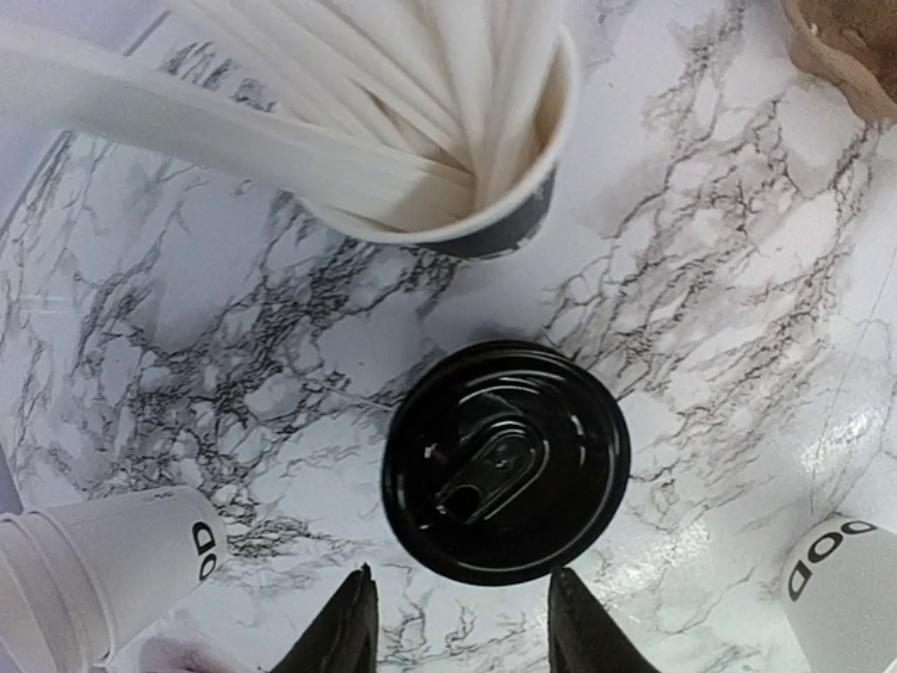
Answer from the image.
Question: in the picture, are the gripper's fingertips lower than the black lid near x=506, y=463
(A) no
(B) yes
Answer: (B)

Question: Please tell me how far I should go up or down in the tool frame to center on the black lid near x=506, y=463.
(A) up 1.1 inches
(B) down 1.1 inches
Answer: (B)

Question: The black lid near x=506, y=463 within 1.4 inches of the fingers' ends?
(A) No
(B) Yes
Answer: (A)

